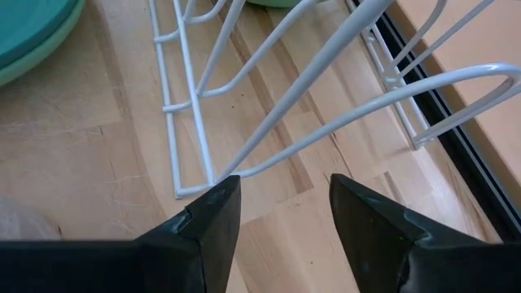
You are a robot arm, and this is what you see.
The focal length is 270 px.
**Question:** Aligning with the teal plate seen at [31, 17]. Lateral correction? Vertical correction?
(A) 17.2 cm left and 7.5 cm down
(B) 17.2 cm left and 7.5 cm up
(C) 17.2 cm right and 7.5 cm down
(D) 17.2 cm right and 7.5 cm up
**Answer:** B

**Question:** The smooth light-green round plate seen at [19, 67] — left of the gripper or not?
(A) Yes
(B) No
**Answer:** A

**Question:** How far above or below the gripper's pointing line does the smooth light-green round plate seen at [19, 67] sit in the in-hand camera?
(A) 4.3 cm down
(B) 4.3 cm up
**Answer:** B

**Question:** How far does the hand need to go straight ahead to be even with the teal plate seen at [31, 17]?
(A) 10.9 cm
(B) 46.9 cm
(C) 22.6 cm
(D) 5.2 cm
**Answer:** A

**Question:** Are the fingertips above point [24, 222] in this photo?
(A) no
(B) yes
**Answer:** B

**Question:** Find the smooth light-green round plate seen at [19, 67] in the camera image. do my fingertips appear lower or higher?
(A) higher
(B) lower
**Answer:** B

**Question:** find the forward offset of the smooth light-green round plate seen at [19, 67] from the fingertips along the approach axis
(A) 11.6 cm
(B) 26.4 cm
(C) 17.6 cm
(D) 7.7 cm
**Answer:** D

